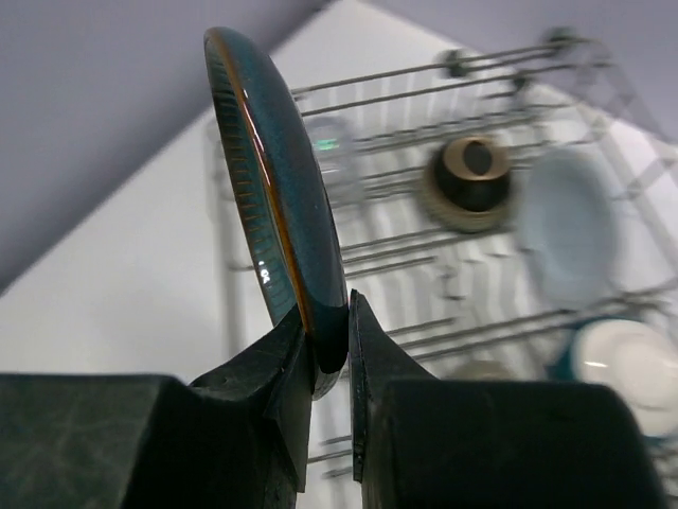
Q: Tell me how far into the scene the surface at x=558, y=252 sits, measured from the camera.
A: About 398 mm
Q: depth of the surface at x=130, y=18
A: About 450 mm
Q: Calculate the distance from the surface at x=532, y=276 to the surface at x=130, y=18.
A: About 515 mm
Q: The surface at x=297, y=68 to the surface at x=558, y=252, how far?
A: About 422 mm
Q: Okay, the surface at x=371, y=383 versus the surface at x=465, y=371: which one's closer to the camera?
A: The surface at x=371, y=383
